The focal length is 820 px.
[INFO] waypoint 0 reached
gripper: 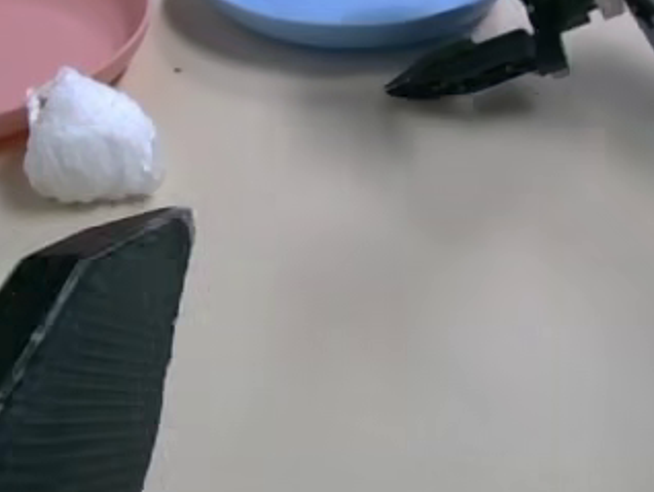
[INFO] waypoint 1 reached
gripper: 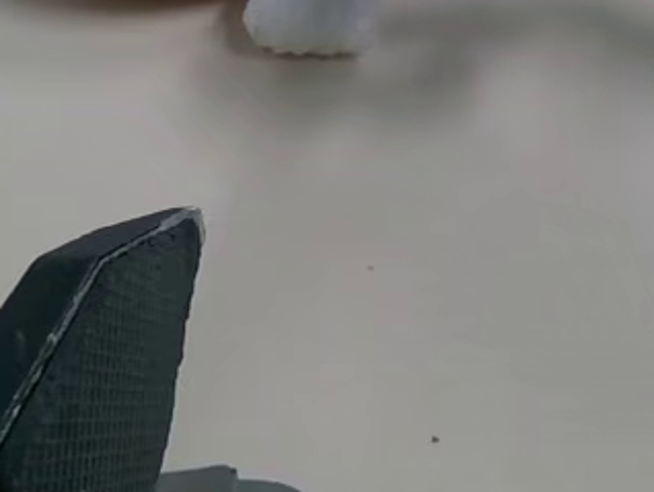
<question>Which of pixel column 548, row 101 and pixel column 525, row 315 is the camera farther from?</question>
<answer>pixel column 548, row 101</answer>
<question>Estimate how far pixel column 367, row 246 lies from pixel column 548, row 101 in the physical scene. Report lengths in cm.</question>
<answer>10</answer>
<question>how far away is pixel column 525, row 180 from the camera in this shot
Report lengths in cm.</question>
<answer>28</answer>
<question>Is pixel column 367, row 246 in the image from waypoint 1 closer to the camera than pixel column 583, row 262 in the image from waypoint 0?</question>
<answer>Yes.</answer>
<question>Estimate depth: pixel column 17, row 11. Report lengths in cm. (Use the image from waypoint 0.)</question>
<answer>46</answer>
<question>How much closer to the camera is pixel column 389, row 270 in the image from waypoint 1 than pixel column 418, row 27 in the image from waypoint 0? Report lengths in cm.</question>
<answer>15</answer>
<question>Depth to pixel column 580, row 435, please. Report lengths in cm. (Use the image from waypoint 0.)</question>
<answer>25</answer>
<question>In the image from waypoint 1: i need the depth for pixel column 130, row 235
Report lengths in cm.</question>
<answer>9</answer>
